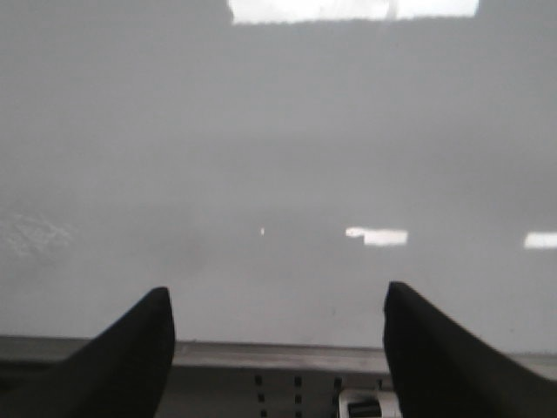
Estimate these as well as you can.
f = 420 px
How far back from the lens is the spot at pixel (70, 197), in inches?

12.8 in

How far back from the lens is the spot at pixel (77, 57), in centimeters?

32.2 cm

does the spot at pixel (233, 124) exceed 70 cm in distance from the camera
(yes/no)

no

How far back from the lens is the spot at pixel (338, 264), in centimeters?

31.2 cm

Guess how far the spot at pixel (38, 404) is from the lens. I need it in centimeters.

6.4 cm

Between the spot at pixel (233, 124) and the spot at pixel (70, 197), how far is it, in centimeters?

13.6 cm

